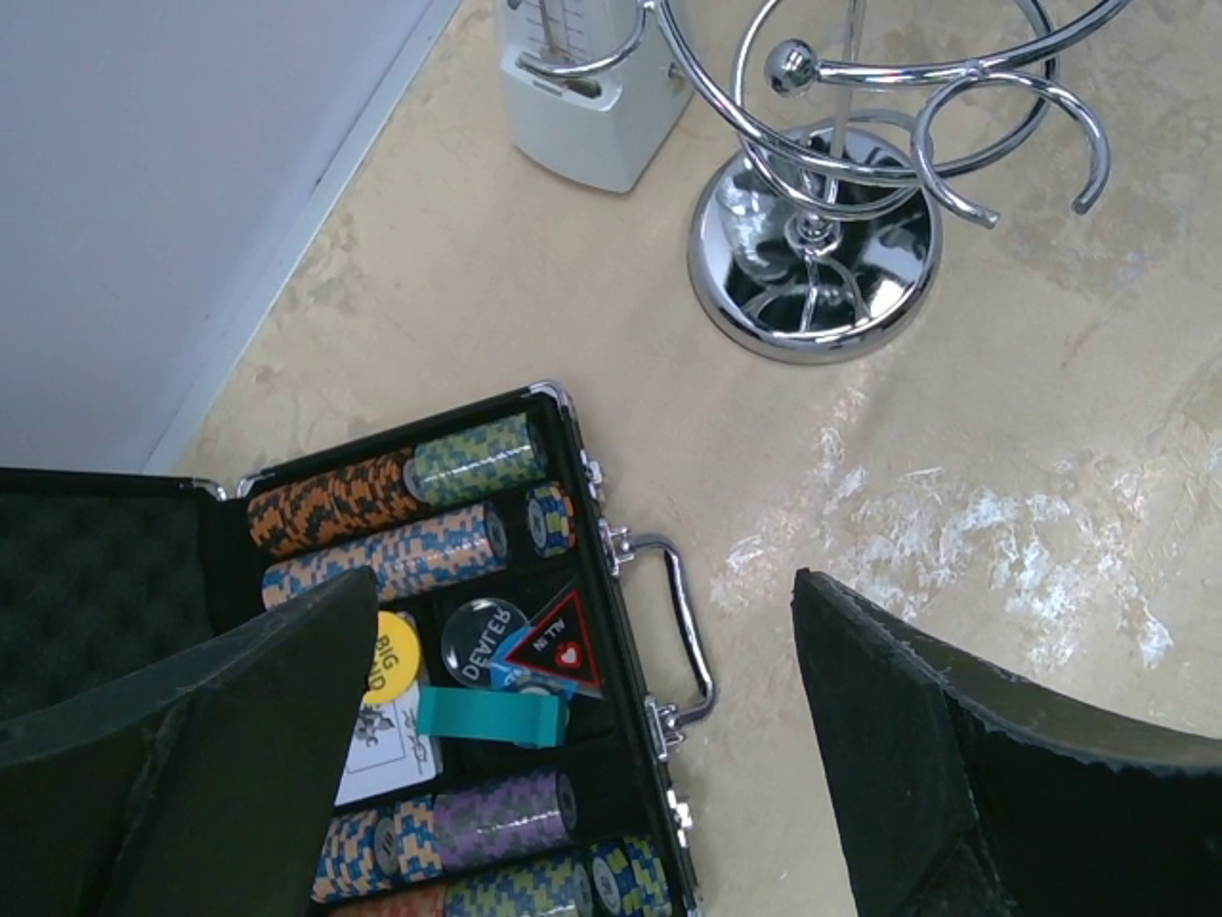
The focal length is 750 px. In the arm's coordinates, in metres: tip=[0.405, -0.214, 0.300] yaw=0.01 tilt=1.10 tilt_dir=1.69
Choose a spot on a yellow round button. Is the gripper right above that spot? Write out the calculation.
Yellow round button: at (396, 650)
Where the gripper would land: (705, 628)
Gap right in the picture ≈ -0.166 m
Gap up in the picture ≈ -0.012 m
Picture right, in the arm's axes = (cos(yaw), sin(yaw)) = (cos(0.01), sin(0.01)) = (1.000, 0.010)
Picture up, in the arm's axes = (-sin(yaw), cos(yaw)) = (-0.010, 1.000)
Move = gap right × picture right + gap up × picture up = -0.166 × (1.000, 0.010) + (-0.012) × (-0.010, 1.000) = (-0.166, -0.014) m
New position = tip + move = (0.405, -0.214) + (-0.166, -0.014) = (0.239, -0.228) m
Distance to move = √((-0.166)² + (-0.014)²) = 0.167 m
Lined up (within 0.02 m)? 0.167 ≥ 0.02, so no
